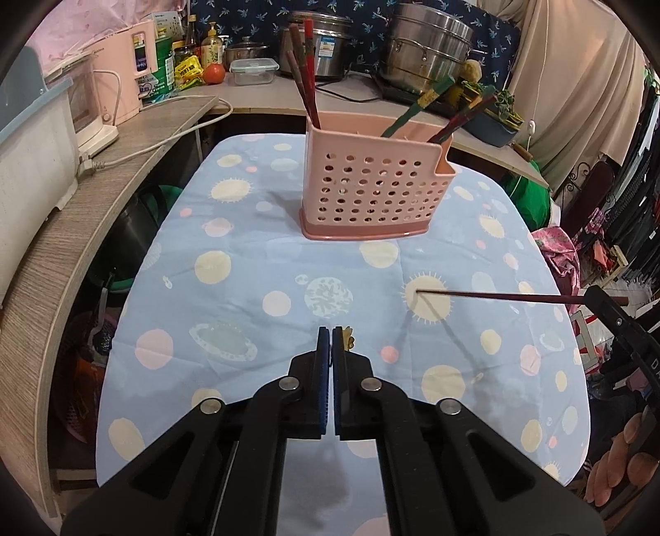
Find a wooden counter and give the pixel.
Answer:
(74, 231)

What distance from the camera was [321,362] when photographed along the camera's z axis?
0.093 m

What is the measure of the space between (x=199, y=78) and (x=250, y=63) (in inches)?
6.93

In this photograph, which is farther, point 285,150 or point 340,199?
point 285,150

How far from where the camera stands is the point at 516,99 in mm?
720

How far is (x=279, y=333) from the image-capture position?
0.242 meters

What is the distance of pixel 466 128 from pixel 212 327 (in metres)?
0.887

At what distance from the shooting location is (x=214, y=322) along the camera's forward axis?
23.7 centimetres

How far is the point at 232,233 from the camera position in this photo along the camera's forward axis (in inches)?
12.03

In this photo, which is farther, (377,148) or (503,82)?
(503,82)

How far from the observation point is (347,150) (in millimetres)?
223

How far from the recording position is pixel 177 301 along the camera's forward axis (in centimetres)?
24.1

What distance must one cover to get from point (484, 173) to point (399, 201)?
26.75 inches

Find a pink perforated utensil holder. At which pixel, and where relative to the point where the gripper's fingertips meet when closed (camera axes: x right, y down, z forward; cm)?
[371,186], offset (4.5, -12.3, 13.3)

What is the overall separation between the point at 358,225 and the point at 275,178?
0.170m

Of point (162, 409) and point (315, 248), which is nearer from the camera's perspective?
point (162, 409)

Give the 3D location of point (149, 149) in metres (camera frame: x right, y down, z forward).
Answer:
(-0.285, -0.185, 0.292)

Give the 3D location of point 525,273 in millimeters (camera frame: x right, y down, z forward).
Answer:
(337, 10, 344)

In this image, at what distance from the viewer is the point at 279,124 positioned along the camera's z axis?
547mm
